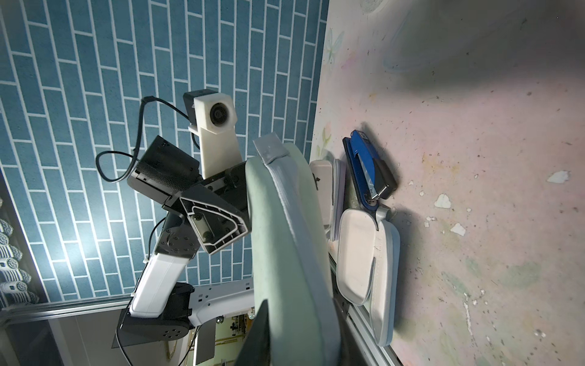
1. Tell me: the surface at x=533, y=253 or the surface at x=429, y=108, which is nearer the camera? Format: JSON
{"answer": "surface at x=533, y=253"}
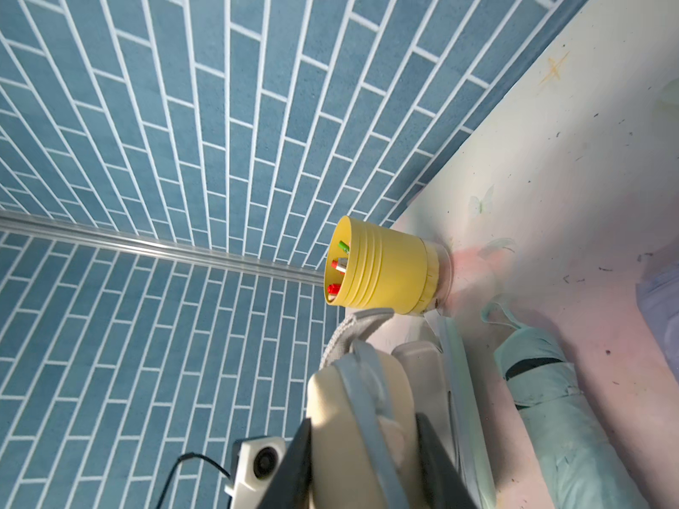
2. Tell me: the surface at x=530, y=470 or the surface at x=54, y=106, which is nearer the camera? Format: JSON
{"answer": "surface at x=530, y=470"}
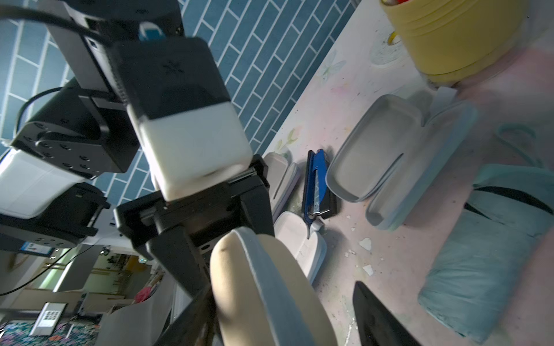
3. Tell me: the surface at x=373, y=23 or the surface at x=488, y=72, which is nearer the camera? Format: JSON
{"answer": "surface at x=488, y=72"}
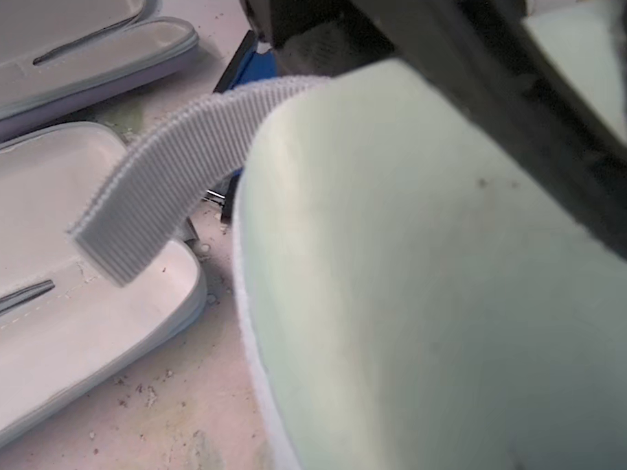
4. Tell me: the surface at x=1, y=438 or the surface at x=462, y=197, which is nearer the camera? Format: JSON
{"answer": "surface at x=462, y=197"}
